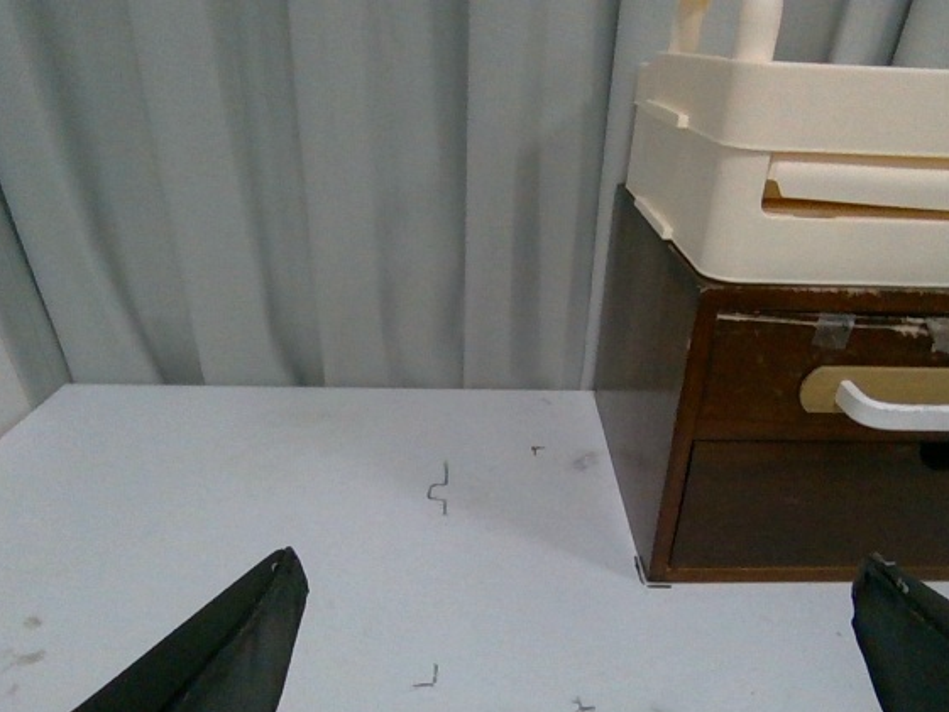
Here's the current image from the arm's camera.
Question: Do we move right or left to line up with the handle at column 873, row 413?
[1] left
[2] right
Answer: 2

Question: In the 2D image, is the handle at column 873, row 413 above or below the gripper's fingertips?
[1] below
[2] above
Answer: 2

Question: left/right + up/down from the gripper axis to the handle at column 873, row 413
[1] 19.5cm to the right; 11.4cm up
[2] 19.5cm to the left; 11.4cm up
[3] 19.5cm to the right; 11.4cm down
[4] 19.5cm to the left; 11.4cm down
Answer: 3

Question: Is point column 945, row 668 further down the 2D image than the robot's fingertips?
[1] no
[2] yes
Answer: 2

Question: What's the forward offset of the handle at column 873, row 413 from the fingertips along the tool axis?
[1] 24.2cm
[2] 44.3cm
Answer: 1

